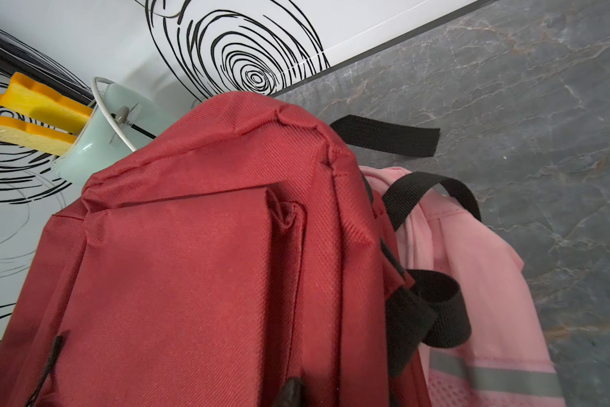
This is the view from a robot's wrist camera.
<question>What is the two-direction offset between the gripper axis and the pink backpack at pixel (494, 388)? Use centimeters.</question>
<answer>Aligning the claw with the pink backpack at pixel (494, 388) in gripper coordinates takes 7.6 centimeters to the right and 4.3 centimeters down.</answer>
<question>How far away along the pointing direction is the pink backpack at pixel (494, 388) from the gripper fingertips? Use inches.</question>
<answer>The pink backpack at pixel (494, 388) is 0.7 inches ahead.</answer>
